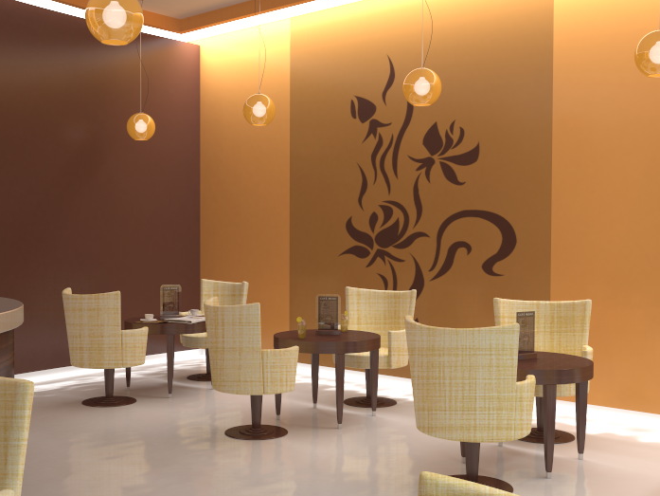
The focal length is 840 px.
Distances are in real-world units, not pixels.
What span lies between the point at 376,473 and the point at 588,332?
2144 millimetres

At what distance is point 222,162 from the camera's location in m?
9.97

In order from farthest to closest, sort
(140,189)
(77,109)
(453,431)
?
1. (140,189)
2. (77,109)
3. (453,431)

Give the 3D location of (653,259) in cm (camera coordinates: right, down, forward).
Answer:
(254, 9, 666)

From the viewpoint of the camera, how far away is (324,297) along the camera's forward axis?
689 cm

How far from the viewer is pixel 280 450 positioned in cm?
580

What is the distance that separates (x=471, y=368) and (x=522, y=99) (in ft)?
11.5

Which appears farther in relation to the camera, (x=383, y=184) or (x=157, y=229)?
(x=157, y=229)

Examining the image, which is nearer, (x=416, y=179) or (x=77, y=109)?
(x=416, y=179)

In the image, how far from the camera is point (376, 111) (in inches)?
333

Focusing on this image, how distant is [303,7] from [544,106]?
294 centimetres

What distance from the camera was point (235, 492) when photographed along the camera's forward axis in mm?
4849

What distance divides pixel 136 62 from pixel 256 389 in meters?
4.98

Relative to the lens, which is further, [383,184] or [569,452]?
[383,184]

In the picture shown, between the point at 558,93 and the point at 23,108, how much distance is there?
512cm

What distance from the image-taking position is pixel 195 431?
6.37 m

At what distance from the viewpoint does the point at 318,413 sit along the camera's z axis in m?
7.06

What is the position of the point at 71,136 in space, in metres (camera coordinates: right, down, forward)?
(-2.73, -1.18, 8.82)

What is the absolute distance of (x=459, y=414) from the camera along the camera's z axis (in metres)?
4.67

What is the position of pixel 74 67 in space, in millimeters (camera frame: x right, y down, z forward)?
(-2704, -1901, 8848)

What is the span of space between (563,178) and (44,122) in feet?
16.9

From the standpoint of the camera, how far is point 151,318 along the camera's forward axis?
25.5 ft

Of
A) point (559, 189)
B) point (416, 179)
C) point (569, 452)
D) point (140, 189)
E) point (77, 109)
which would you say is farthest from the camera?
point (140, 189)
